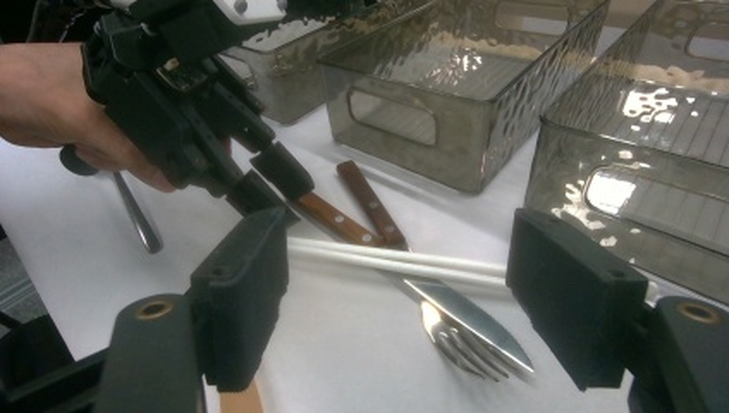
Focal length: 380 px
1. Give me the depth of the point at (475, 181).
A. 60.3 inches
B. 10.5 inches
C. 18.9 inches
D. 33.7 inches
B
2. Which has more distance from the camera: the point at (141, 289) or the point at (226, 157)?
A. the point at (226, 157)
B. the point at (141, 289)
B
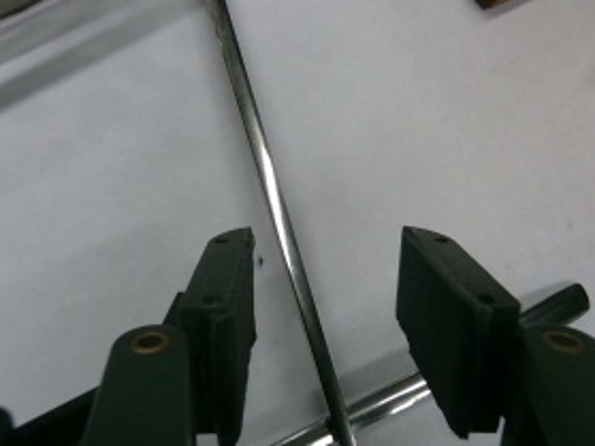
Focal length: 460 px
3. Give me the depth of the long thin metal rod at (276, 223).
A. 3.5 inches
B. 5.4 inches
B
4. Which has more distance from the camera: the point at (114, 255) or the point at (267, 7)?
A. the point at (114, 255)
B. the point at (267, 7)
B
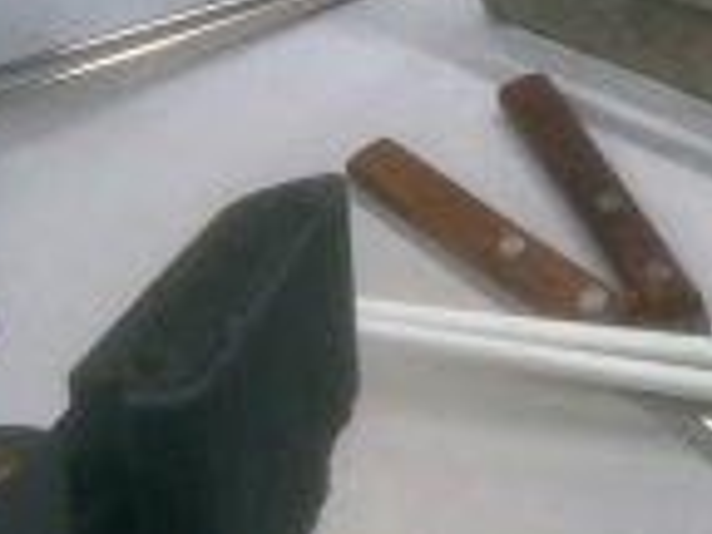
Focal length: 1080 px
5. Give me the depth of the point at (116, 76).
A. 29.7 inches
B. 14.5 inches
B
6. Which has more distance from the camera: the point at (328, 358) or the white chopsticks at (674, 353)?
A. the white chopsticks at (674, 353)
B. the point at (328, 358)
A
